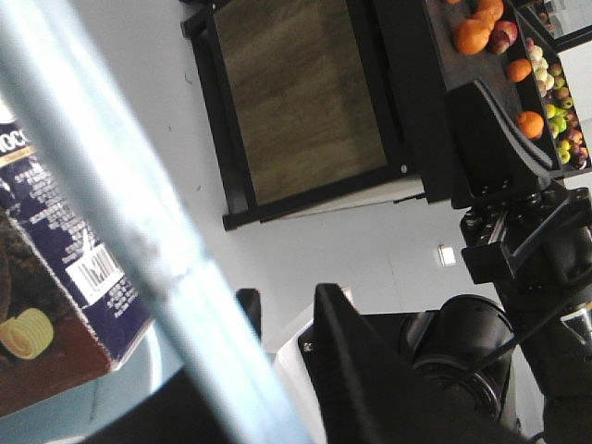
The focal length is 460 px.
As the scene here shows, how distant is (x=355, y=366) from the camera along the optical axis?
0.247ft

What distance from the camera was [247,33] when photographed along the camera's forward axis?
127.2 cm

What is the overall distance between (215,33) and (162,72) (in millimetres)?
213

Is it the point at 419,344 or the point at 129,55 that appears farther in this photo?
the point at 129,55

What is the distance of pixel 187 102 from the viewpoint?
4.380 feet

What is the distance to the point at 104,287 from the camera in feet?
0.63

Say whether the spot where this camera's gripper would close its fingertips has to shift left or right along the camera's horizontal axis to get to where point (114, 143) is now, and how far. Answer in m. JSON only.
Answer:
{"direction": "left", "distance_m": 0.020}

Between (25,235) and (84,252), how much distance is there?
2.4cm

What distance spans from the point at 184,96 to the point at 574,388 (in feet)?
3.96

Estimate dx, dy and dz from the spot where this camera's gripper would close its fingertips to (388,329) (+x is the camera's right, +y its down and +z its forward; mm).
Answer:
(93, 86, 291)

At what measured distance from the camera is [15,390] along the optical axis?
7.64 inches

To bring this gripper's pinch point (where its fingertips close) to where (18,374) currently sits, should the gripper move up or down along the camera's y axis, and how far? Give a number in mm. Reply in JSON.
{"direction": "down", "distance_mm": 42}

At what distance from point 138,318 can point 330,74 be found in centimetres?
95.4

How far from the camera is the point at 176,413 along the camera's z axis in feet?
0.21

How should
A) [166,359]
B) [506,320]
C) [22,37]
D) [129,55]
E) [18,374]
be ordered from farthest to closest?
1. [129,55]
2. [506,320]
3. [166,359]
4. [18,374]
5. [22,37]

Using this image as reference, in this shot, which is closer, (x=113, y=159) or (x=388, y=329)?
(x=113, y=159)

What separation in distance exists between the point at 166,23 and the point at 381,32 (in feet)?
2.17

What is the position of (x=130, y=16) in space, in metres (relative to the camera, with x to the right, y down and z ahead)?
(-0.408, -0.491, 1.221)

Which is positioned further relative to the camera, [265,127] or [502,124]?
[265,127]

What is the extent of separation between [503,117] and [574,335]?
0.16 metres

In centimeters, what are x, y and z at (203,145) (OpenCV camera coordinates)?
(-23.1, -15.9, 130.9)

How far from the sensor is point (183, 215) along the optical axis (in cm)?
6.6

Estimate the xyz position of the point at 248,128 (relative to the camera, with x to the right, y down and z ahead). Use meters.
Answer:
(-0.102, -0.207, 1.293)

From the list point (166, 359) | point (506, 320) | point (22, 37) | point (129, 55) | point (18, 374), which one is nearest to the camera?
point (22, 37)

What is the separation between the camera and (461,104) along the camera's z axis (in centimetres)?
28.5

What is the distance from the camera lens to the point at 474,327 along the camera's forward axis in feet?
1.19

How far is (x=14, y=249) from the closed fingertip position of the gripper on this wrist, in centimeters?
10.5
